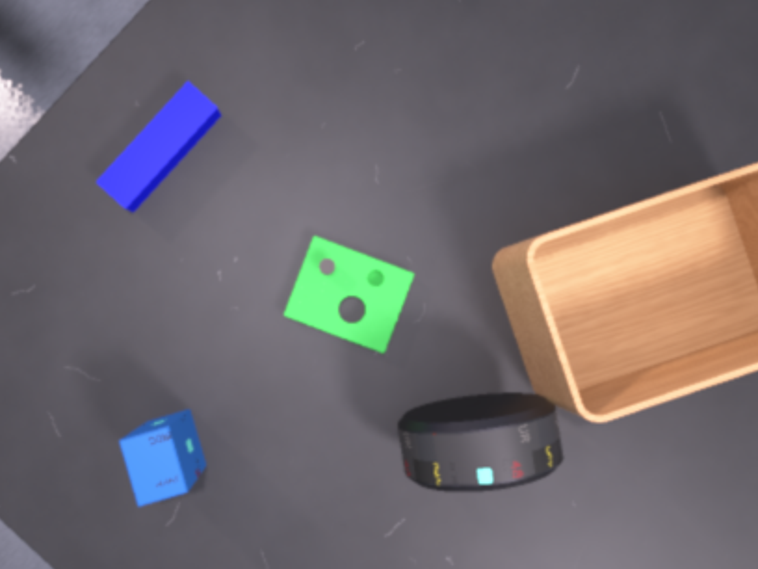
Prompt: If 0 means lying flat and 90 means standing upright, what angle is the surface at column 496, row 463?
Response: approximately 2 deg

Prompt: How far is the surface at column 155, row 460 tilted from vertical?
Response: approximately 90 deg

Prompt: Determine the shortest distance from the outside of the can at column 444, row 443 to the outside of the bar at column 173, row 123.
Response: approximately 0.199 meters

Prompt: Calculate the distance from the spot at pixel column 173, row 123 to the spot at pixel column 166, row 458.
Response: approximately 0.191 meters

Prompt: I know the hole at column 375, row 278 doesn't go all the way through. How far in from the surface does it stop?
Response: approximately 0.008 meters

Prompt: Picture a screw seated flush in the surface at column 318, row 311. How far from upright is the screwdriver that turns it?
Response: approximately 0 deg

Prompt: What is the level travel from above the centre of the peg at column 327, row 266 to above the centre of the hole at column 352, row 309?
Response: approximately 0.029 meters

